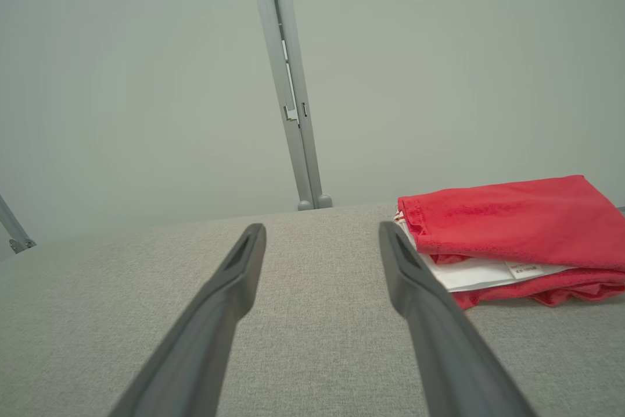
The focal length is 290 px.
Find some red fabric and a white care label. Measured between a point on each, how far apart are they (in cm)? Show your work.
Red fabric: pixel (545, 221), depth ≈ 25.5 cm
White care label: pixel (524, 271), depth ≈ 24.1 cm
Difference across the image ≈ 5.1 cm
Depth difference = 25.5 - 24.1 = 1.4 cm
Distance = √(difference across the image² + depth difference²) = √(5.1² + 1.4²) = 5.3 cm
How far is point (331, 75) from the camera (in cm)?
66.9
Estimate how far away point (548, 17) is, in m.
0.599
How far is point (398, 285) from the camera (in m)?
0.084
